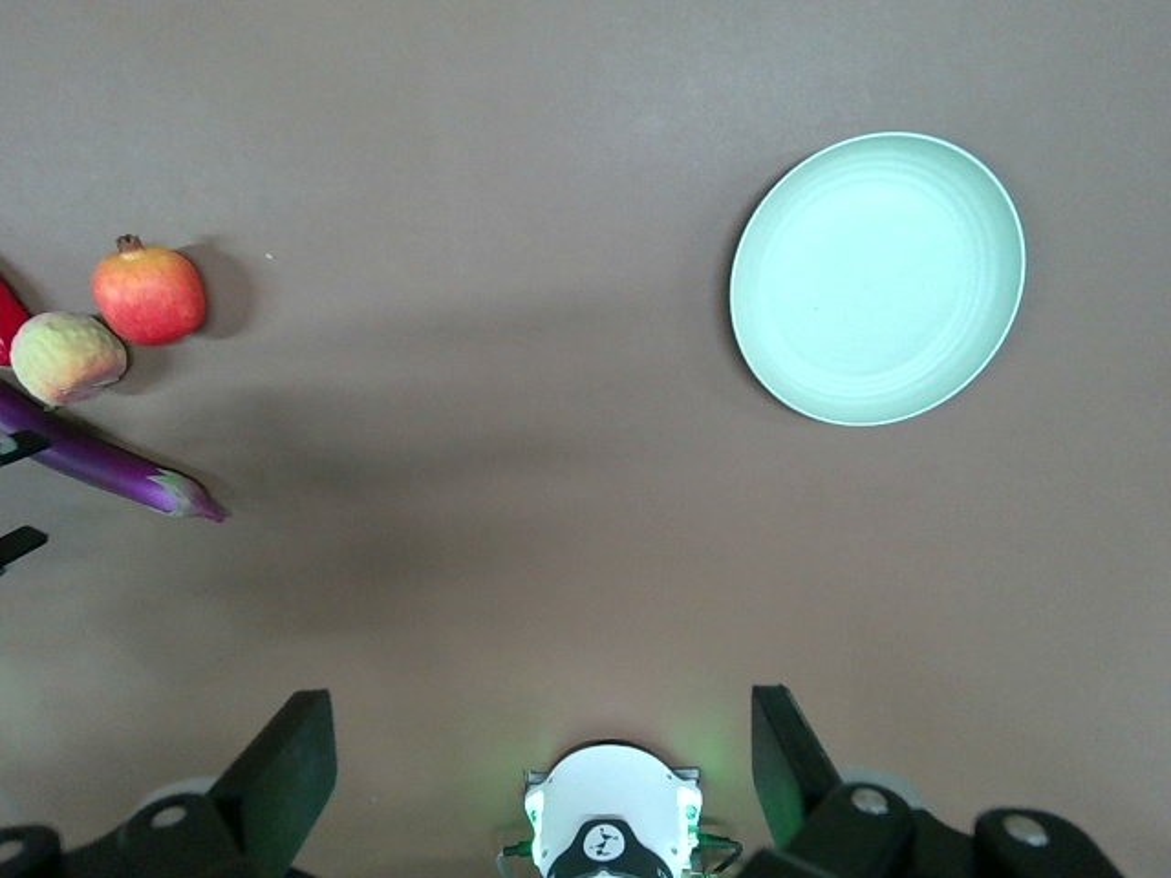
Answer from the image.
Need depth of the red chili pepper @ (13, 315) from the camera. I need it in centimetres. 60.7 cm
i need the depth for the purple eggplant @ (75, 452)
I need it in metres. 0.623 m
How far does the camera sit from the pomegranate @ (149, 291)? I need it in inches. 21.4 in
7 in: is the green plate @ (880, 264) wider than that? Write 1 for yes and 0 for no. 1
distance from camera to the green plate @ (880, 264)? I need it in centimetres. 56.1 cm
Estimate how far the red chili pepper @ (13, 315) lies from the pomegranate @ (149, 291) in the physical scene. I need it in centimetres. 17.0 cm
